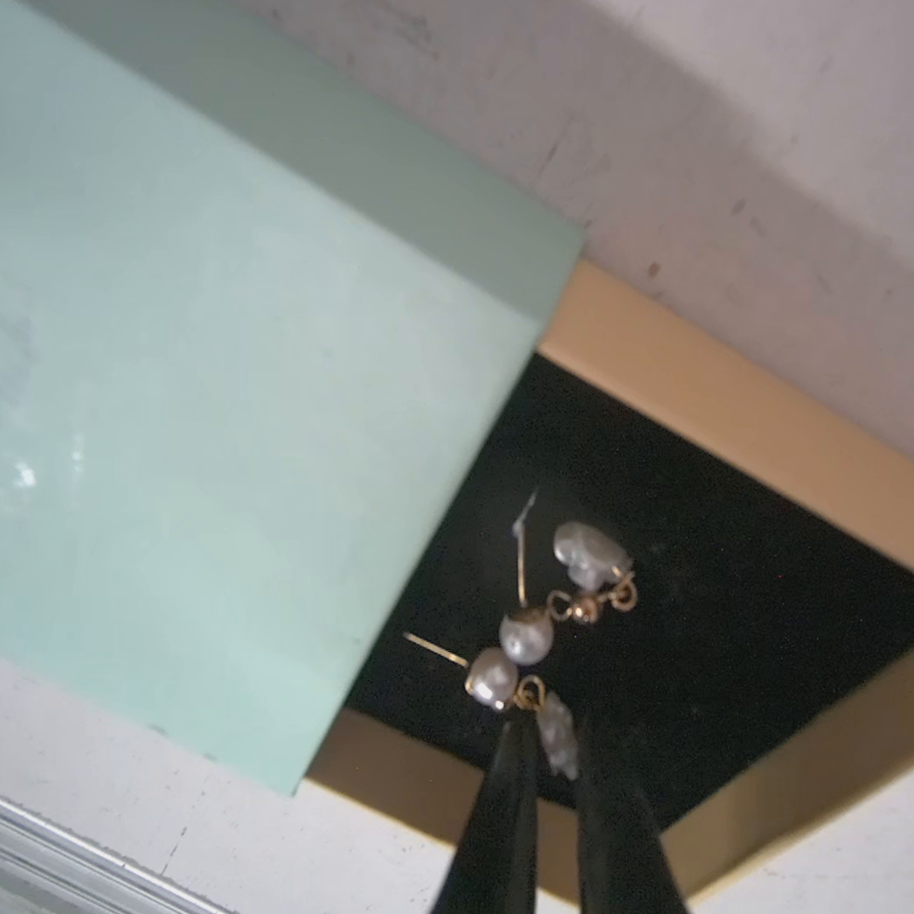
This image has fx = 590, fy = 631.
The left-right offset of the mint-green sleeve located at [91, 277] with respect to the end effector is 4.9 centimetres to the left.
